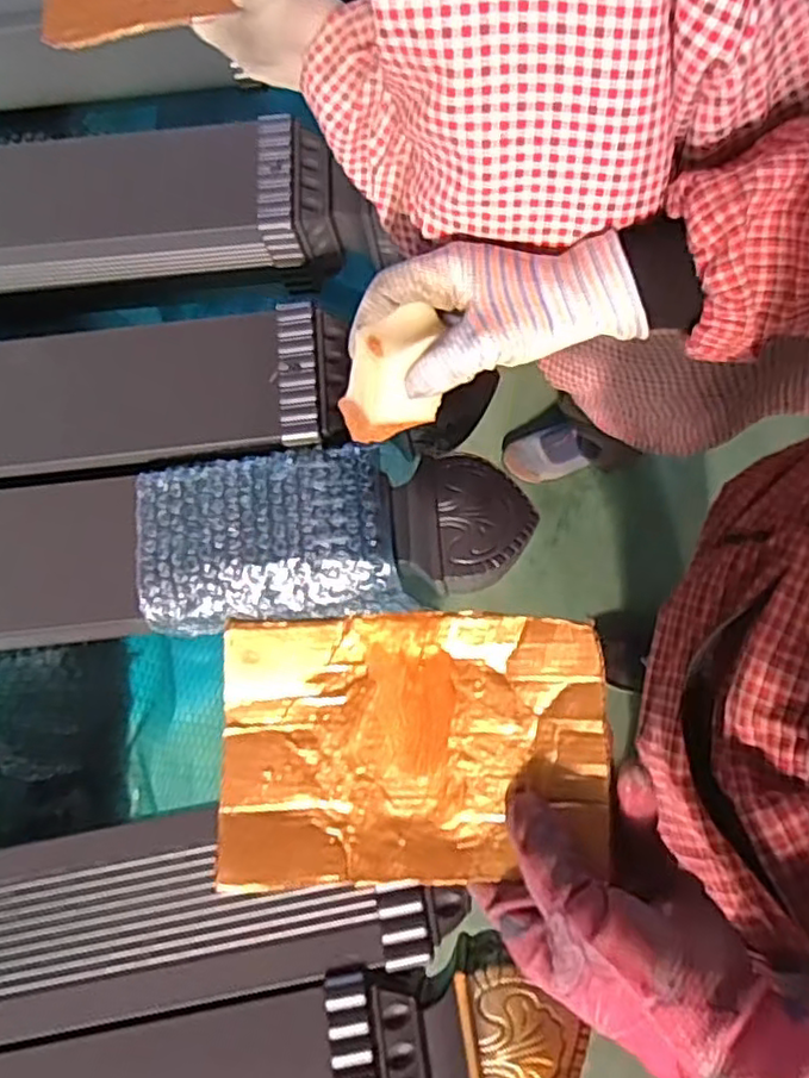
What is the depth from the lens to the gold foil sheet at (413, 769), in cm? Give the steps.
Opposite edges: (221, 752), (612, 752)
True size across the line of sight ≈ 17.2 cm
Size in the image = 612 - 221 = 391 px
Focal length ≈ 750 px
Distance from the camera = focal length × true size / size in the image = 750 × 17.2 / 391 = 33.0 cm
